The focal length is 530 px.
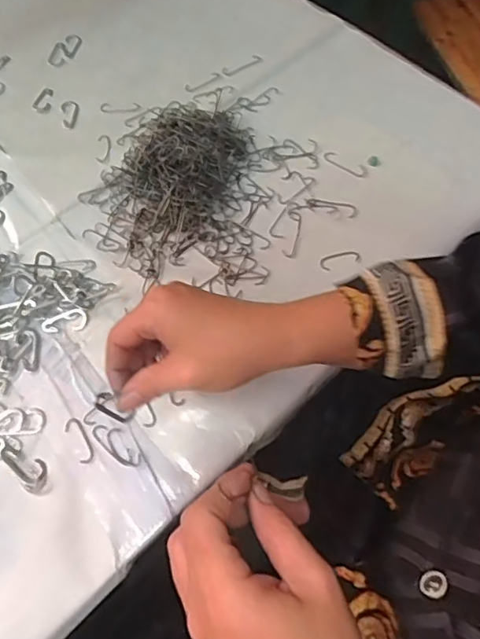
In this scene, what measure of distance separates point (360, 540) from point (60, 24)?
2.014 feet

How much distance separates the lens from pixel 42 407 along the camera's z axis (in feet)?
1.342

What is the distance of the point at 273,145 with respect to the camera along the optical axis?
50.9cm

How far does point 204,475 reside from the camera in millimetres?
398

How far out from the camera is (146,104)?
20.89 inches

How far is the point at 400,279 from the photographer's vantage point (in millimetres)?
329

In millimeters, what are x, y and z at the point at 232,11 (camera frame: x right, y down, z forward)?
(-8, -364, 580)

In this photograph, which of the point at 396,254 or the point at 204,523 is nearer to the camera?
the point at 204,523

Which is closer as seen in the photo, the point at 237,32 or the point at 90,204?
the point at 90,204

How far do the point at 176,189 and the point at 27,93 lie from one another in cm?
22.7

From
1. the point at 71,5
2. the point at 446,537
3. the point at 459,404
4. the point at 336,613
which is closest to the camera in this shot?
the point at 336,613

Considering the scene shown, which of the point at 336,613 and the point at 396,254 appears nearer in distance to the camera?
the point at 336,613

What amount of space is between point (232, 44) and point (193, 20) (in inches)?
2.52

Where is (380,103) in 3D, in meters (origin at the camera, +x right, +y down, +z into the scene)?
(0.144, -0.224, 0.534)

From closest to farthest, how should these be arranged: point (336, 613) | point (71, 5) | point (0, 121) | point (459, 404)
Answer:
1. point (336, 613)
2. point (459, 404)
3. point (0, 121)
4. point (71, 5)

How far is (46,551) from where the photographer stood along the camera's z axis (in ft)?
1.250

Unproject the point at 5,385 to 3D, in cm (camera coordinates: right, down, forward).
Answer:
(-18.3, 5.0, 41.4)

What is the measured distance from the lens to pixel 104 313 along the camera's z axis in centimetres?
44.0

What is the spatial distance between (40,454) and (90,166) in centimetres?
26.5

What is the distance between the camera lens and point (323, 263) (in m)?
0.466

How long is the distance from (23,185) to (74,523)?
300mm

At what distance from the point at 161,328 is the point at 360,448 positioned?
24.7 centimetres

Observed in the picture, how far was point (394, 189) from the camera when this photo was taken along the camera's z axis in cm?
49.9
